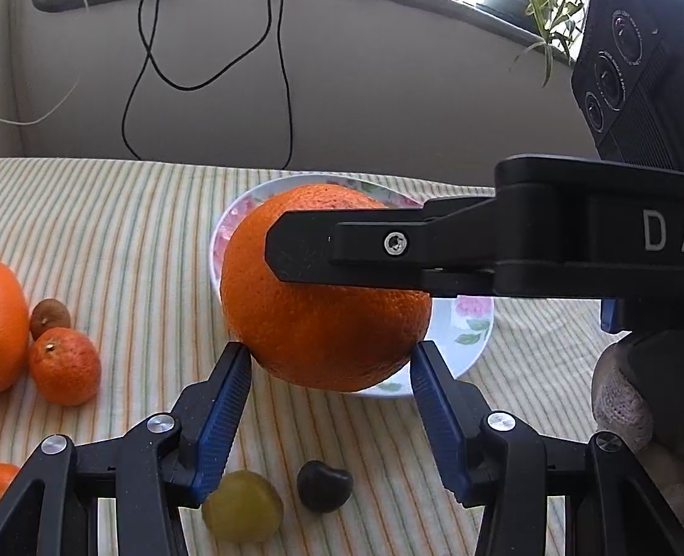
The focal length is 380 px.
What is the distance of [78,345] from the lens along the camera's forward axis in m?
0.147

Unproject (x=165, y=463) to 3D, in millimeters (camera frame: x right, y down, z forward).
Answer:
(-37, 41, 69)

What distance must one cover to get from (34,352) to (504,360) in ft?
0.918

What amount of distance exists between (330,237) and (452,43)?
50.3 centimetres

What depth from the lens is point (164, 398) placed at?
0.554 feet

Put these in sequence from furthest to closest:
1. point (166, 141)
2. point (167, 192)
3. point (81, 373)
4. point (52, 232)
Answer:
point (166, 141) → point (167, 192) → point (52, 232) → point (81, 373)

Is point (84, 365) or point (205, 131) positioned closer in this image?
point (84, 365)

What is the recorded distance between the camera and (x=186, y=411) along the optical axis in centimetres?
8.3

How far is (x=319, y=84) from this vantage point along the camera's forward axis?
462mm

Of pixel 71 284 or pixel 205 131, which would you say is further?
pixel 205 131

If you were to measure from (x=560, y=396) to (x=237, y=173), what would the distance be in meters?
0.312

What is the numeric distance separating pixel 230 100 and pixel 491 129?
1.375 feet

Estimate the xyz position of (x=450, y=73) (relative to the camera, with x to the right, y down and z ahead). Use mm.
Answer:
(161, -295, 481)

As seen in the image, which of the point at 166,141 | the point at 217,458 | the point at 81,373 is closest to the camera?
the point at 217,458

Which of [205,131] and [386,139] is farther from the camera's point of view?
[386,139]

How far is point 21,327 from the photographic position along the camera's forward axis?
0.456ft

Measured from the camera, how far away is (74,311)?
0.183m

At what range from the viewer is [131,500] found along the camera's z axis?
53 mm

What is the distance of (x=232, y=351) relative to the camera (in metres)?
0.111

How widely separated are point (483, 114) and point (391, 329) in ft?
1.831

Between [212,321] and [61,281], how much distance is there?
0.105 meters

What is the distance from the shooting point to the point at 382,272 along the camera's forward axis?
0.273ft

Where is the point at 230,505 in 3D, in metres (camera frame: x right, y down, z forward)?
(-0.041, 0.086, 0.120)
